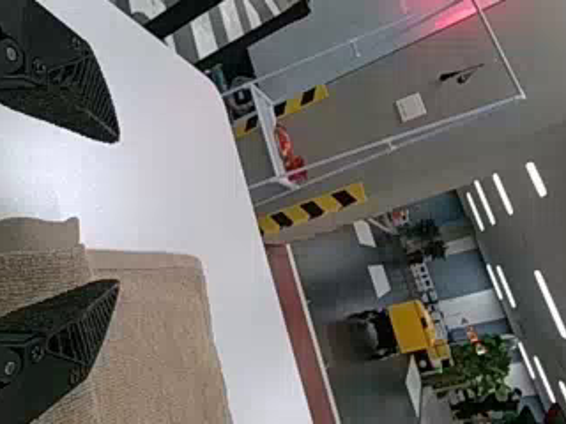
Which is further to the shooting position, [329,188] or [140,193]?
[329,188]

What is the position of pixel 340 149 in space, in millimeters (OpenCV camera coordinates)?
(313, -346, 2137)

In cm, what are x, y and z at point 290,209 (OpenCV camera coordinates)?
(4.1, -1.5, 219.5)

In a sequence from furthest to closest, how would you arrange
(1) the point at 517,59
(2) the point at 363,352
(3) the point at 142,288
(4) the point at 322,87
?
(2) the point at 363,352, (4) the point at 322,87, (1) the point at 517,59, (3) the point at 142,288

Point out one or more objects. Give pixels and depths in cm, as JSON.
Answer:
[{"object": "red glow", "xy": [450, 18], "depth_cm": 201.7}]

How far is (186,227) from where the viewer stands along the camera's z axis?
384 millimetres

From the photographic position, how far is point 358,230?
6.842 m

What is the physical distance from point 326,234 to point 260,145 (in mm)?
2513

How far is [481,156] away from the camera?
193.9 cm

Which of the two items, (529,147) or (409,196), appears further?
(409,196)

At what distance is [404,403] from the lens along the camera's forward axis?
212.02 inches

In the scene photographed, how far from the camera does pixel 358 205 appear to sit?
2.242m

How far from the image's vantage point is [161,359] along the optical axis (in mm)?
289

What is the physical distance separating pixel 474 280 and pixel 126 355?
48.118 ft

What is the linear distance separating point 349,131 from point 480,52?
0.723m

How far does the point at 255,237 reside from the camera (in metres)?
0.521

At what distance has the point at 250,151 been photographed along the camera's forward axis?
2334mm

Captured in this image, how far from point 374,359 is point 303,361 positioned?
2.253 meters
